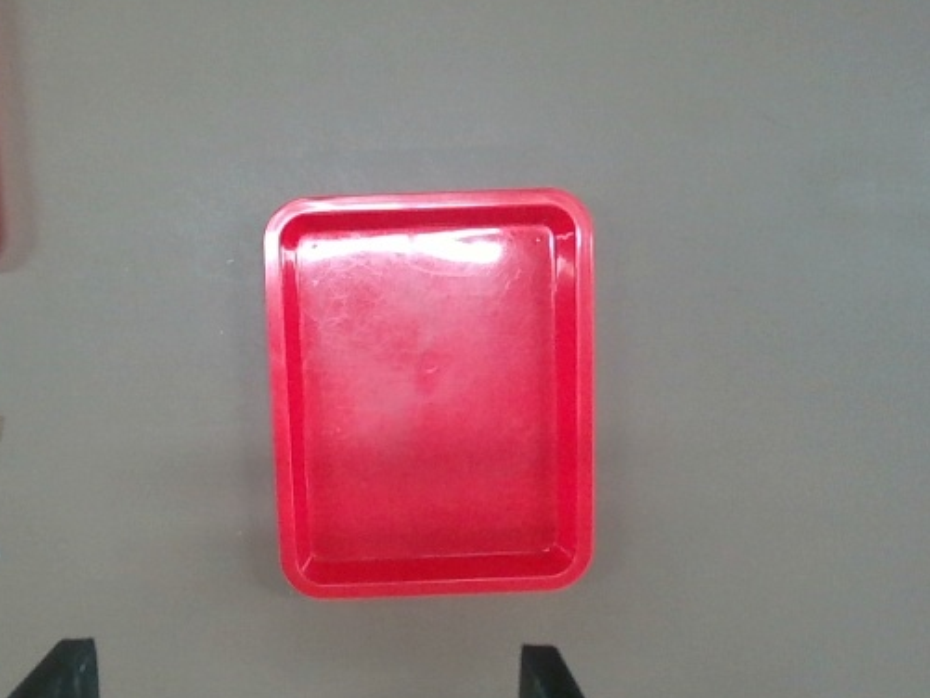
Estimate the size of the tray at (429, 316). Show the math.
Physical size ≈ 32.9 cm
Edge pixels: (426, 195), (440, 592)
Size in the image = √((440 - 426)² + (592 - 195)²) = 397 px
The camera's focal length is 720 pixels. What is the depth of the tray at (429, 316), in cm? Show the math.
Depth = focal length · physical size / size in the image = 720 · 32.9 / 397 = 59.7 cm
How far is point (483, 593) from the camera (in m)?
0.640
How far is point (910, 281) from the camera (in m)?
0.606
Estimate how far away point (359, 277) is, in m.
0.606
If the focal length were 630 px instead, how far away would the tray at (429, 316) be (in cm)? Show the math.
Depth = focal length · physical size / size in the image = 630 · 32.9 / 397 = 52.2 cm
